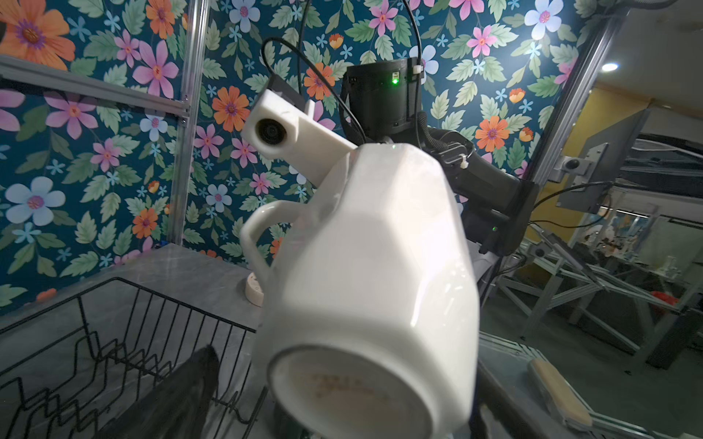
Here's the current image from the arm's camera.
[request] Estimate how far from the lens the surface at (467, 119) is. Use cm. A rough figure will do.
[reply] about 69 centimetres
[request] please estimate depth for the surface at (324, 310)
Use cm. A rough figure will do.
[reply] about 6 centimetres
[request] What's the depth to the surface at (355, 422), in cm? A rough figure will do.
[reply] about 8 centimetres
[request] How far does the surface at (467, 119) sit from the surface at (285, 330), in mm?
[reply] about 789 millimetres
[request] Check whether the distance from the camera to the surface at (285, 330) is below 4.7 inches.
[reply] yes
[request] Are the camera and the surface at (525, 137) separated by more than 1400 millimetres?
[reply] no
